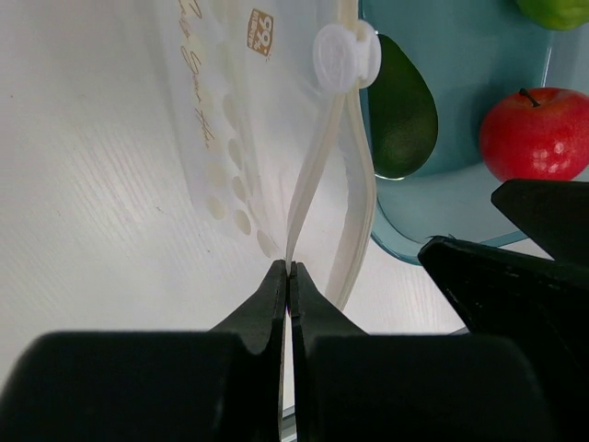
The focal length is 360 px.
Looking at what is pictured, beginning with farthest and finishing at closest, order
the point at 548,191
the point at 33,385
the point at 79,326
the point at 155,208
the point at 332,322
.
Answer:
1. the point at 79,326
2. the point at 155,208
3. the point at 548,191
4. the point at 332,322
5. the point at 33,385

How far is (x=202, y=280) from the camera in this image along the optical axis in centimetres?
30.2

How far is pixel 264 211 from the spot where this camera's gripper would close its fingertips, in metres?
0.14

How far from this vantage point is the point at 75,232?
0.26m

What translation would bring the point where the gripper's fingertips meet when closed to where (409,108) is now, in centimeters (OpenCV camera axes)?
(7.5, -9.4, 7.9)

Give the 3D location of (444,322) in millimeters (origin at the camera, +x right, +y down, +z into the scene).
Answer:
(168, 112, 405)

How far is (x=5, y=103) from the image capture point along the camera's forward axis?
21.9 cm

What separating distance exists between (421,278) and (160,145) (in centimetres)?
27.6

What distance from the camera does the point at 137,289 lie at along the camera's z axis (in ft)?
0.95

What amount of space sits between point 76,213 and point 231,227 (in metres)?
0.11

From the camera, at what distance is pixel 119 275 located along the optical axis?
281 mm

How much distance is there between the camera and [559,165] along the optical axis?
0.26m

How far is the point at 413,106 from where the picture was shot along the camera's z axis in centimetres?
22.9

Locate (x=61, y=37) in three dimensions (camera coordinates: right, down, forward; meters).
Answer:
(-0.141, -0.113, 0.214)

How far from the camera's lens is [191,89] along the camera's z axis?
9.52 inches

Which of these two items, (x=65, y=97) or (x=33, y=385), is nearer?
(x=33, y=385)

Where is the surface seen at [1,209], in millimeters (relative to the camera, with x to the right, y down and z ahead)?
(-200, -10, 241)

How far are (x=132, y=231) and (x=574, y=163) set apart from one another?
329mm

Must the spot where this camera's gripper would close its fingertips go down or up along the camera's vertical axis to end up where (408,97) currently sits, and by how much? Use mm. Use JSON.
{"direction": "up", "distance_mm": 100}

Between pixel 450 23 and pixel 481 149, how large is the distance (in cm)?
10.1

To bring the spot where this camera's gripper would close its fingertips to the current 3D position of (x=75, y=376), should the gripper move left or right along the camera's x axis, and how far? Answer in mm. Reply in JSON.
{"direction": "left", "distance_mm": 17}

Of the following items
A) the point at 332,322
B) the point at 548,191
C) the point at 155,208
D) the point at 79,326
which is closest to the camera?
the point at 332,322

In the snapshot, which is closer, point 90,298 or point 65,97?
point 65,97

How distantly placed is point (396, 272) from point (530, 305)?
0.852ft

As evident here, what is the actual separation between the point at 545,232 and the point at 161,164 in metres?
0.23

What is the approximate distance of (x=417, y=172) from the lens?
316mm
